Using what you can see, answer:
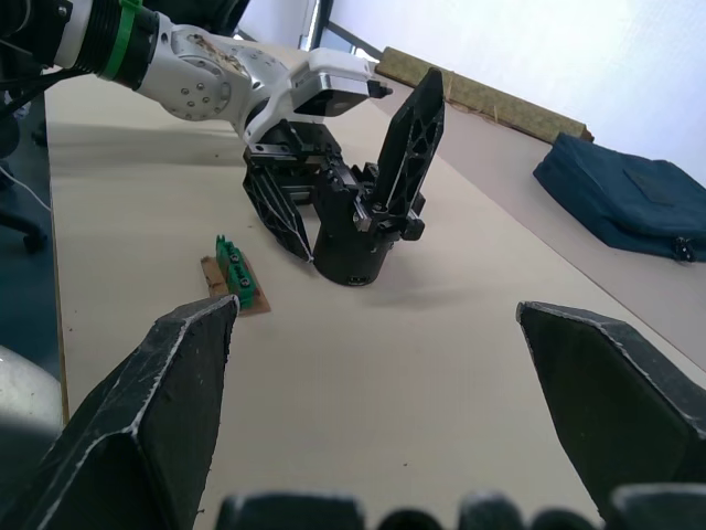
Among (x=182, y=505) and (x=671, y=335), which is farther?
(x=671, y=335)

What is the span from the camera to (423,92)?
226 mm

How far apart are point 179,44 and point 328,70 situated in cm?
11.5

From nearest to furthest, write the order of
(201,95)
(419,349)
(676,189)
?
(419,349)
(201,95)
(676,189)

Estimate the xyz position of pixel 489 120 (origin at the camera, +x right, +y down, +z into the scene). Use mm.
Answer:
(224, -248, 742)

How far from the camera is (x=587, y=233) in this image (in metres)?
0.47

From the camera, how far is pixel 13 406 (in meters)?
0.33

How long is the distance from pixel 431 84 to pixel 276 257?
0.14 m

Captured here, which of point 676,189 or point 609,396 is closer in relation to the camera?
point 609,396

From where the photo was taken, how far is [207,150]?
36.4cm

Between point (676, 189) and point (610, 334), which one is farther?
point (676, 189)

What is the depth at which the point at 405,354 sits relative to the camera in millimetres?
241

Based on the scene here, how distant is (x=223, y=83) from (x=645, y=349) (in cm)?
32.3

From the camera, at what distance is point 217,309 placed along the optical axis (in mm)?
91

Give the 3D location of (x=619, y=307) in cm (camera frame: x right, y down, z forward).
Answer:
(21.5, 3.5, 35.8)

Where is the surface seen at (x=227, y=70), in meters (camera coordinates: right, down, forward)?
(-0.096, -0.142, 0.312)

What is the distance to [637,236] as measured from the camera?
1.516 feet

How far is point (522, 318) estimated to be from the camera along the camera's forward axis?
10.1 centimetres

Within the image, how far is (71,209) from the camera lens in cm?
25.8

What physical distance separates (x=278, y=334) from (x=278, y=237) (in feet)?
0.27

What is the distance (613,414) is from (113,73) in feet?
1.11

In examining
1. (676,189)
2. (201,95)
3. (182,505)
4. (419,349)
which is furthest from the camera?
(676,189)
